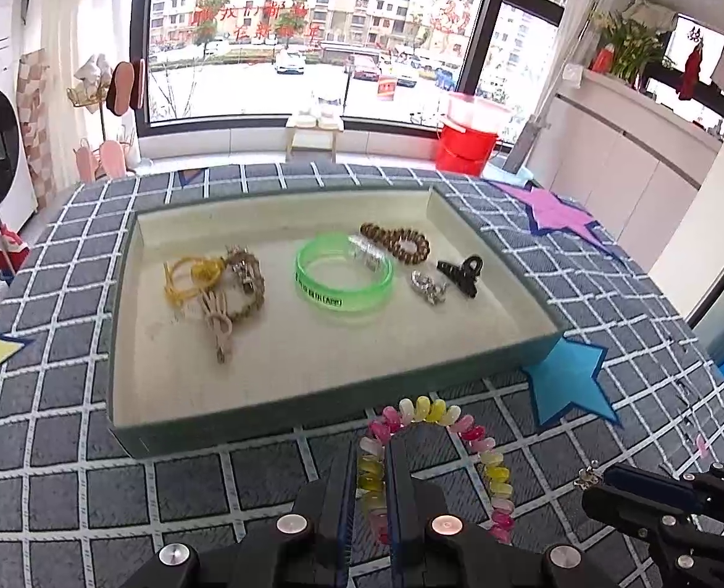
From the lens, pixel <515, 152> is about 198 cm away.
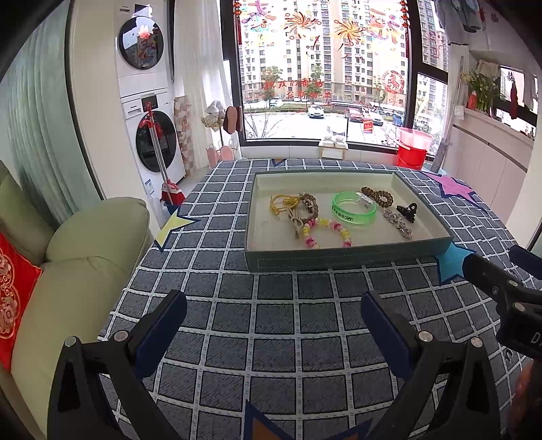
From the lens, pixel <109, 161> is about 68 cm away.
